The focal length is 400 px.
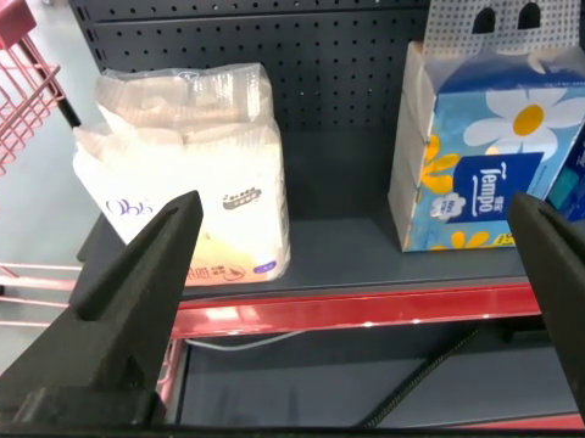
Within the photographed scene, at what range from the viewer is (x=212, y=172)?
0.308 metres

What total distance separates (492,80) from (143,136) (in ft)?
0.896

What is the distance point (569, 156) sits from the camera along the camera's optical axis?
40.6 cm

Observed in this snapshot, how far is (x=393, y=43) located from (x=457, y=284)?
0.971 ft

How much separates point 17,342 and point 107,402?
3.590 feet

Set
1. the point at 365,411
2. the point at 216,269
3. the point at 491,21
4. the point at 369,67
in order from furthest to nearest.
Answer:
the point at 365,411 > the point at 369,67 > the point at 216,269 > the point at 491,21

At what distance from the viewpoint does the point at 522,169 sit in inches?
12.89

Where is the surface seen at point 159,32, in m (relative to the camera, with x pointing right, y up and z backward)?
(-0.158, 0.223, -0.490)

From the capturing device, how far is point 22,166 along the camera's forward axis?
132.6 centimetres

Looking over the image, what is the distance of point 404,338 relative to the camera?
2.273ft

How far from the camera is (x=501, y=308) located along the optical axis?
0.394 m

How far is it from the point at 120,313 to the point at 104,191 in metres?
0.271

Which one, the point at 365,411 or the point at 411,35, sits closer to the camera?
the point at 411,35

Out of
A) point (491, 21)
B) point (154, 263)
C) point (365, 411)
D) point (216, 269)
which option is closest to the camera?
point (154, 263)

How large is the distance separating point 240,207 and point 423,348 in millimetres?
501

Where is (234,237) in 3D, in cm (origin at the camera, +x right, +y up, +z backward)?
(-5.0, -1.7, -35.4)

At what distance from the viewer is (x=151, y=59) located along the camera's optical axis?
51.3cm

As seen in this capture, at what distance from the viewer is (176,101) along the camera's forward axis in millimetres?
371

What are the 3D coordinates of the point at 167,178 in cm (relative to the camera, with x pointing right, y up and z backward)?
(-9.3, 3.1, -30.9)

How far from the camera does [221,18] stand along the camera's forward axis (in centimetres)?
46.6

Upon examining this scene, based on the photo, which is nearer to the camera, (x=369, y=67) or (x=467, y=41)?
(x=467, y=41)

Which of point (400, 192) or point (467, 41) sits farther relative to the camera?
point (400, 192)

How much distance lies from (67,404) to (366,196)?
42.1 cm
